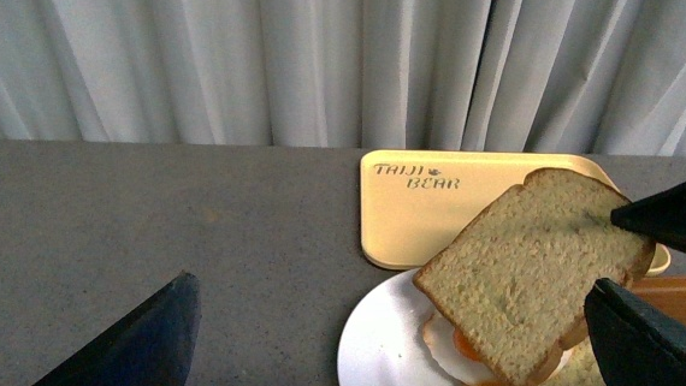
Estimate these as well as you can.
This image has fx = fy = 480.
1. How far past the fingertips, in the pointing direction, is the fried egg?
16.9cm.
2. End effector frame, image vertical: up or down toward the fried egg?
Down.
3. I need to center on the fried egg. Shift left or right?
Right.
